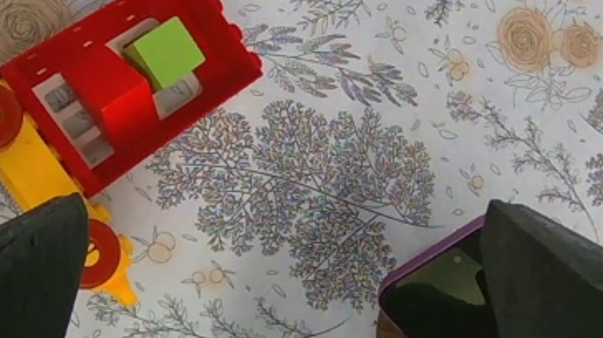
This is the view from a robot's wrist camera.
Q1. Which vertical rule-of-thirds line is the phone farther from: left or right?
A1. Left

Q2. To get the green block at (164, 53) sliding away from the phone, which side of it do I hit, left or right, camera view?
A2. Right

